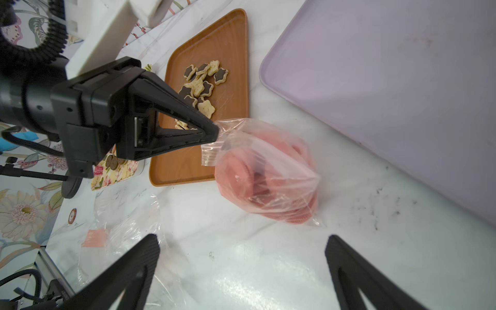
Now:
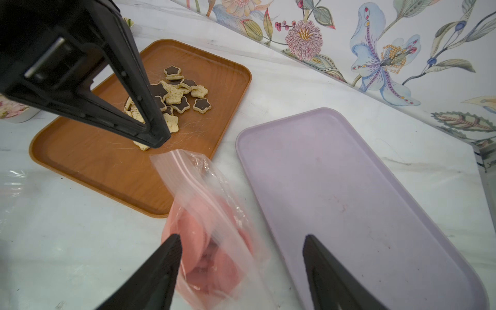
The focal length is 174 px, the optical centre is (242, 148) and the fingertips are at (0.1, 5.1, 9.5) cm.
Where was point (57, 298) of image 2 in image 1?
[207, 250]
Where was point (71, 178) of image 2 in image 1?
[177, 184]
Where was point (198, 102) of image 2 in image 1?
[216, 75]
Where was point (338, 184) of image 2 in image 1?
[404, 22]
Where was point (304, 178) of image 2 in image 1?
[352, 53]
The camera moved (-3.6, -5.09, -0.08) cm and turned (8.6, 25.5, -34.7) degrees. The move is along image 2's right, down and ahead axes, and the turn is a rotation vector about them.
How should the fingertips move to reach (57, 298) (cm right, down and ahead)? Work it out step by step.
In image 1: (207, 250)
Lens distortion: small
Without the rotation = (207, 250) rotated by (-8.6, -25.5, 34.7) degrees = (9, 244)
Shift in y = 244 - 298 = -54 px
Pixels from centre = 244 - 148 = 96 px
Depth = (focal length * move down - pixels from centre * move ahead) / shift = (174 * (-5.09) - 96 * (-0.08)) / (-54) = (-885.66 - (-7.68)) / (-54) = -877.98 / (-54) = 16.3 cm
Right of the camera ≈ -17.3 cm
Down from the camera ≈ 13.2 cm
From the fingertips = (right, down, depth) - fingertips = (-17.3, 13.2, 16.3) - (0.1, 5.1, 9.5) = (-17.4, 8.1, 6.8) cm
Between the fingers? no
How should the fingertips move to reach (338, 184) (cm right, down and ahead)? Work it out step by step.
In image 1: (404, 22)
Lens distortion: small, but non-square pixels can throw off triangulation
Estimated depth ≈ 26.6 cm
Right of the camera ≈ 14.8 cm
Down from the camera ≈ 5.1 cm
From the fingertips = (right, down, depth) - fingertips = (14.8, 5.1, 26.6) - (0.1, 5.1, 9.5) = (14.7, 0.0, 17.1) cm
Between the fingers? no
